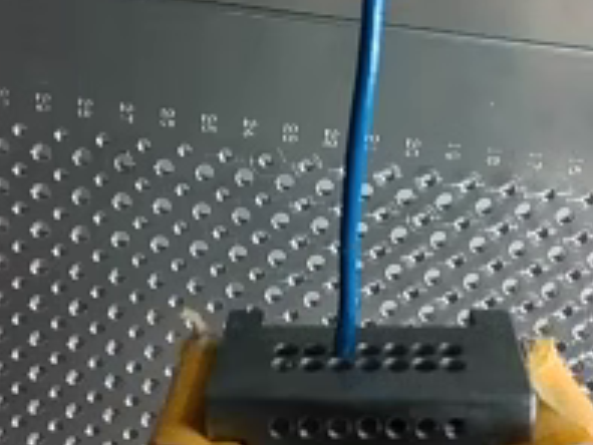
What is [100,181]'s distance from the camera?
46.0 cm

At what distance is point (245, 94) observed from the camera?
43.9 centimetres

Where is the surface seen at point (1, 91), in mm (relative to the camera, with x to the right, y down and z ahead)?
(-141, -63, 448)

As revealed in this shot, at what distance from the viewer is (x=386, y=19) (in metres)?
0.424

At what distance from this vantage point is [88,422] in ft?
1.630

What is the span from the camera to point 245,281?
0.466 m

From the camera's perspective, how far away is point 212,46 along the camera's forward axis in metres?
0.434

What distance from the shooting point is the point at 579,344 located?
0.461 m

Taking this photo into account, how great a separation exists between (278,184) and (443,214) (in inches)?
3.30

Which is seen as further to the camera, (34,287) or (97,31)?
(34,287)

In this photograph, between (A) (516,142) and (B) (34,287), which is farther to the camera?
(B) (34,287)

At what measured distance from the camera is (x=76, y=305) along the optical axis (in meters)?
0.480

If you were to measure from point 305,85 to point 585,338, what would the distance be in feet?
0.636

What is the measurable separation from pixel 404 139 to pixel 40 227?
18.9cm

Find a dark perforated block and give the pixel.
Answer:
[374,362]

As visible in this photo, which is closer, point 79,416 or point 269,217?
point 269,217

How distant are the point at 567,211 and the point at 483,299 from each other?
2.41 inches

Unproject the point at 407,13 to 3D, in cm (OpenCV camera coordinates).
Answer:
(5.2, -9.7, 42.2)
